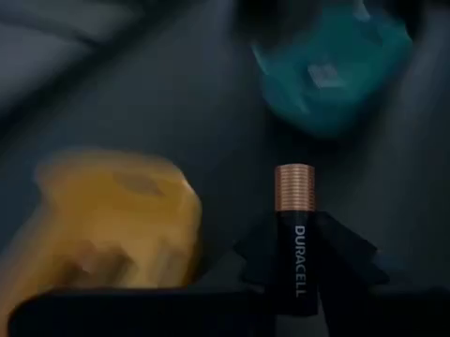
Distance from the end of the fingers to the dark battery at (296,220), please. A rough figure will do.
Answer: 1 cm
